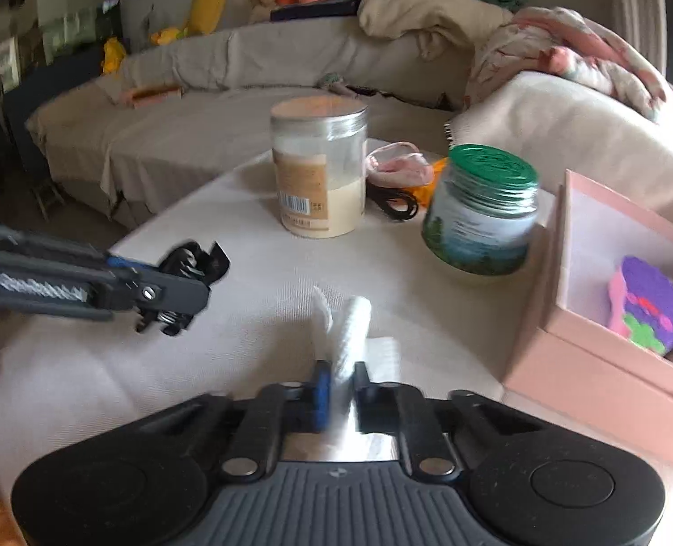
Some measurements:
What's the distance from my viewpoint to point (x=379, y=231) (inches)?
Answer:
10.9in
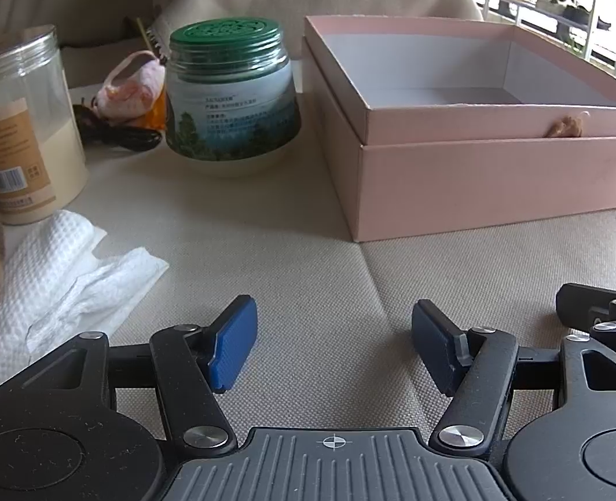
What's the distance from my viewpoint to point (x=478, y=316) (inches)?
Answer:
6.7in
